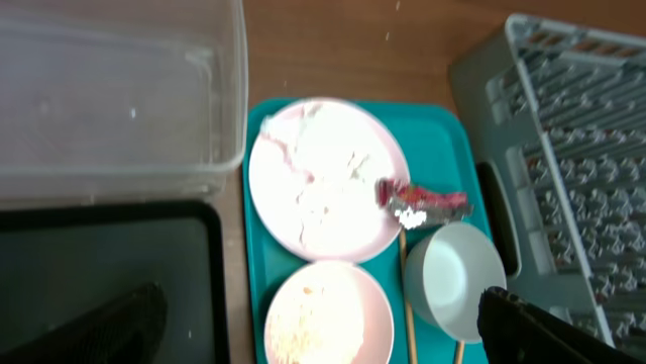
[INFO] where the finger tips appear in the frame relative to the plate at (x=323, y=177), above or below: below
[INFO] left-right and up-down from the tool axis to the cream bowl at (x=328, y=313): 5 mm right and 181 mm down
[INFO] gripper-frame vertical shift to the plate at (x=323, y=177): 84 mm down
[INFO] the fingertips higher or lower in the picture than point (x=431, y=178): lower
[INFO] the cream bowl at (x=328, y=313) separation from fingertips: 241 mm
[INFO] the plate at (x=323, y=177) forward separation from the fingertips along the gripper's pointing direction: 261 mm
